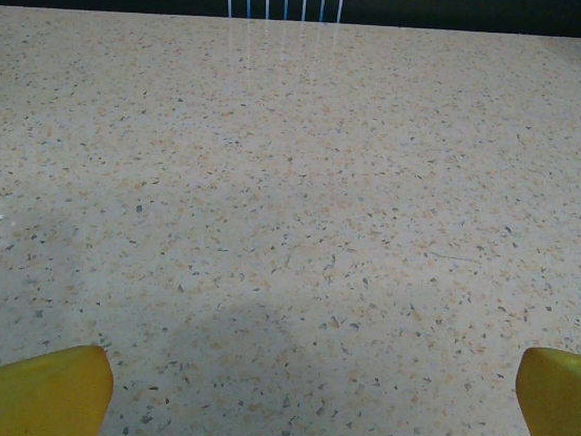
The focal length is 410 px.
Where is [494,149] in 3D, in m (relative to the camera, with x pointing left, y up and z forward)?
(-0.146, 0.049, 0.286)

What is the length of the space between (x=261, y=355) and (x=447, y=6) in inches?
16.22

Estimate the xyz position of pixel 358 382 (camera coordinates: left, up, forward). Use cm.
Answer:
(-2.9, -6.9, 17.0)

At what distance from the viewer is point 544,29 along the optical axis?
44.9 cm

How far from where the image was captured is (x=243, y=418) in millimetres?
157

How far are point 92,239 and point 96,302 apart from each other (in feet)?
0.123

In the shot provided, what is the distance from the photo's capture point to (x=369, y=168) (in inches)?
10.27

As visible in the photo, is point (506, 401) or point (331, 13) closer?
point (506, 401)

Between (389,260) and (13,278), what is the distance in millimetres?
180

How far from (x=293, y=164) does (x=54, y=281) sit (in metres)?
0.144

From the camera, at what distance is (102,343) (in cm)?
17.3

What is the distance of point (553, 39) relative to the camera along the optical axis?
42.5 cm

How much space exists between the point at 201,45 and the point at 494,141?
0.815ft

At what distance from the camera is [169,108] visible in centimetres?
28.6

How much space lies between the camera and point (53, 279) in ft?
0.627

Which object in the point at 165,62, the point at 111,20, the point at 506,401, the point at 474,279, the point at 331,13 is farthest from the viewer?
the point at 331,13

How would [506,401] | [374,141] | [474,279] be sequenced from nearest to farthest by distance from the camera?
[506,401] → [474,279] → [374,141]

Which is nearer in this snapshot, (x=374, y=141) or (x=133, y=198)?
(x=133, y=198)

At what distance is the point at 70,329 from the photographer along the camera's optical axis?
176mm

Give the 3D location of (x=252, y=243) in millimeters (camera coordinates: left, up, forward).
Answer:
(19, -13, 214)

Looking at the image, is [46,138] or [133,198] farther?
[46,138]

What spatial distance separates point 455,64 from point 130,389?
1.185 ft

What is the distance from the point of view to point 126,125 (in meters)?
0.270
